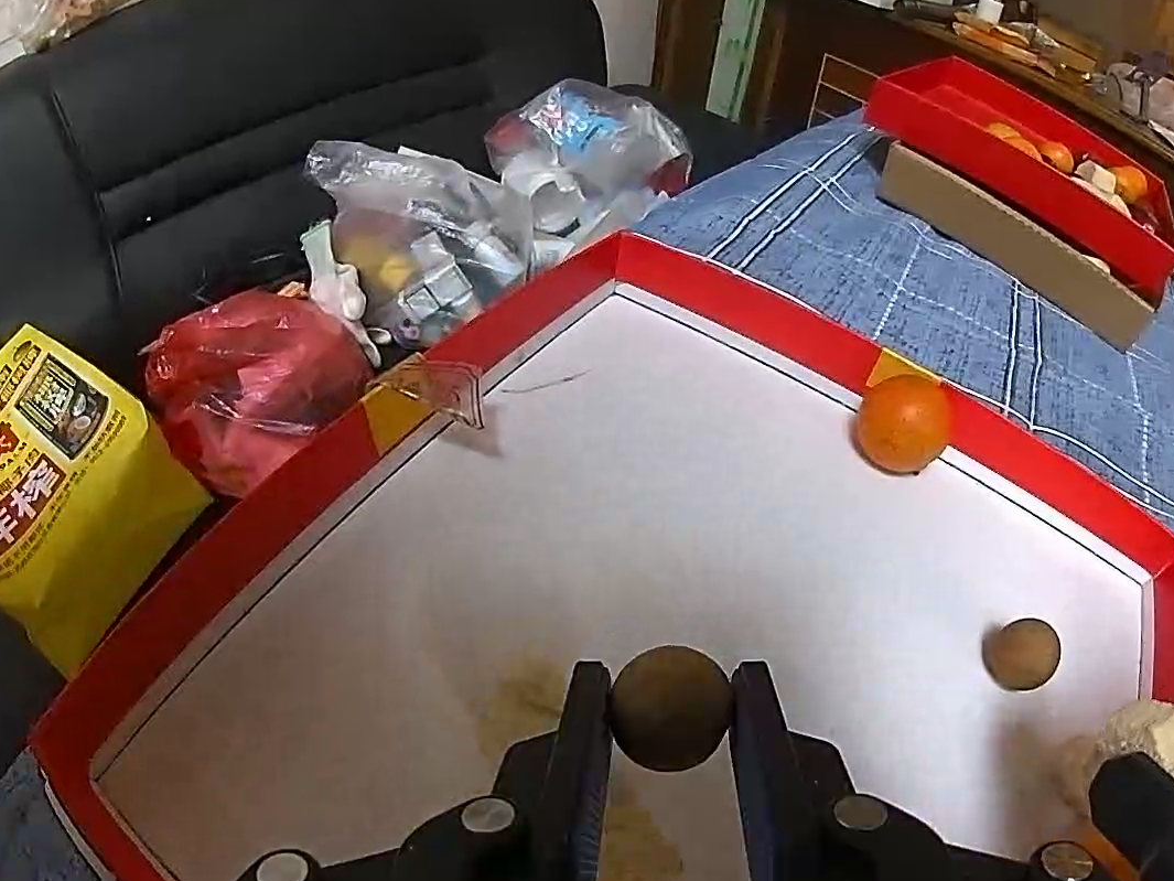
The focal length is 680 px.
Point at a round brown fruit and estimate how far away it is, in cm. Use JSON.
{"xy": [672, 694], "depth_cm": 10.9}
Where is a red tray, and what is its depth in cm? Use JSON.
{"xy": [936, 111], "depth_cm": 36.3}
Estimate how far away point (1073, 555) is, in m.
0.227
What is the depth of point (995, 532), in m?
0.226
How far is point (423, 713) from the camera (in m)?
0.153
